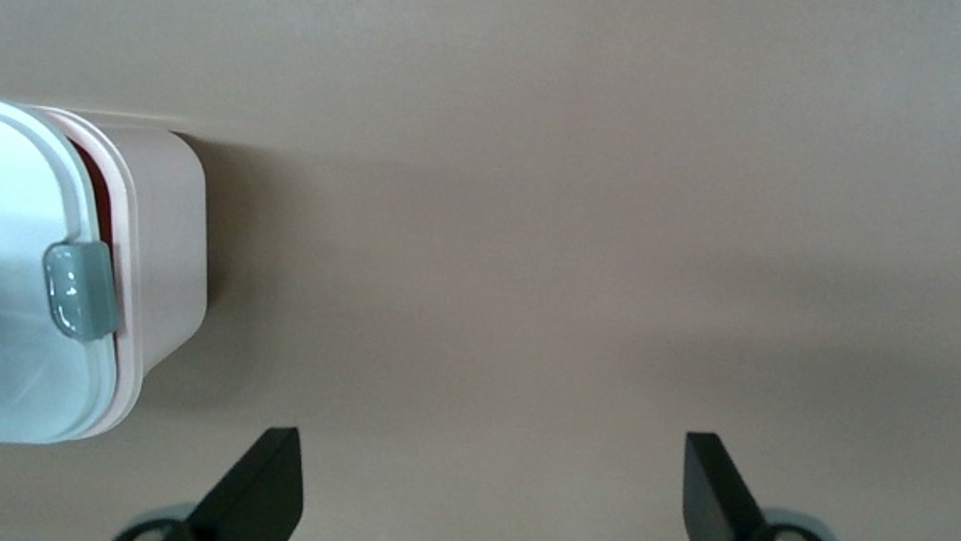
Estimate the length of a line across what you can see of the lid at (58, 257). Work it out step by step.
Physical size ~ 20.8 cm
Edge pixels: (58, 132), (58, 440)
Apparent size = 440 - 132 = 308 px
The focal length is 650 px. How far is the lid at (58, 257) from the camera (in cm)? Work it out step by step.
Distance from the camera = focal length * physical size / apparent size = 650 * 20.8 / 308 = 43.9 cm
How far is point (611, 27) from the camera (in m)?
0.528
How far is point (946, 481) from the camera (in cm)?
57.4
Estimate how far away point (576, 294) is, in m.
0.568
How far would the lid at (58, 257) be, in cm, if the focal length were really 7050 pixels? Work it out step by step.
Distance from the camera = focal length * physical size / apparent size = 7050 * 20.8 / 308 = 476.1 cm
